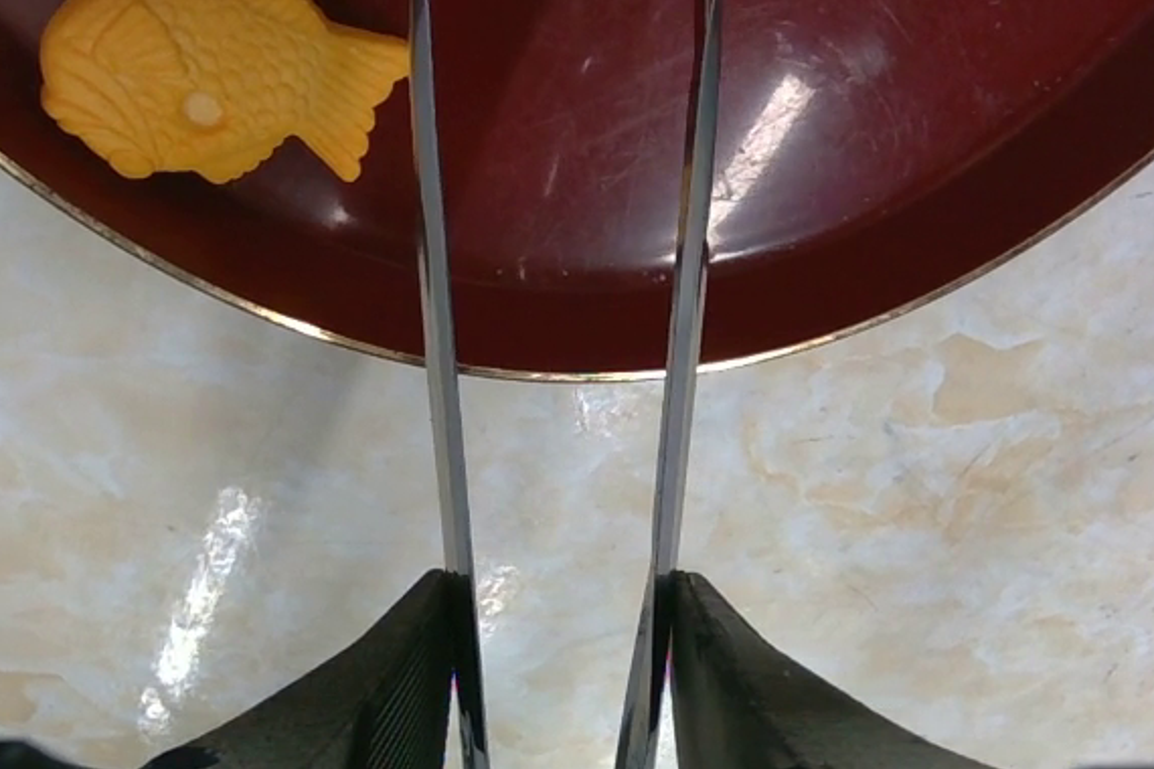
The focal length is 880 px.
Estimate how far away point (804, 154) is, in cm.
19.1
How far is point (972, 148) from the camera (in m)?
0.195
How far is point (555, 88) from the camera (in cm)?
17.6
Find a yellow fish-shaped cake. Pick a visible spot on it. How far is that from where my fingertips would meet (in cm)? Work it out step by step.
Where the fingertips would meet: pixel (563, 595), depth: about 14.9 cm
Yellow fish-shaped cake: pixel (207, 88), depth: about 15.1 cm
Forward = object depth - fingertip depth = 15.1 - 14.9 = 0.2 cm
Right of the fingertips: about -6.2 cm
Down from the fingertips: about -8.8 cm
Distance = sqrt(forward^2 + right^2 + down^2) = sqrt(0.2^2 + (-6.2)^2 + (-8.8)^2) = 10.8 cm
